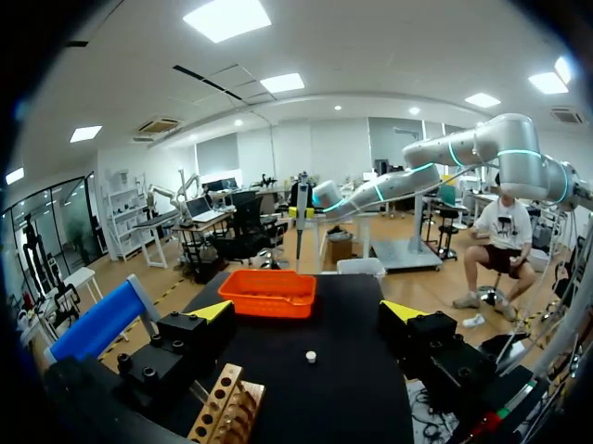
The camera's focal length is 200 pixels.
Looking at the spot at pixel (x=331, y=268) and the spot at pixel (x=362, y=105), the one further back is the spot at pixel (x=362, y=105).
Looking at the spot at pixel (x=324, y=68) and the spot at pixel (x=156, y=165), the one further back is the spot at pixel (x=156, y=165).
Looking at the spot at pixel (x=362, y=248) and the spot at pixel (x=254, y=207), the one further back is the spot at pixel (x=362, y=248).
The range from the camera to the spot at pixel (x=326, y=289) is 2ft.
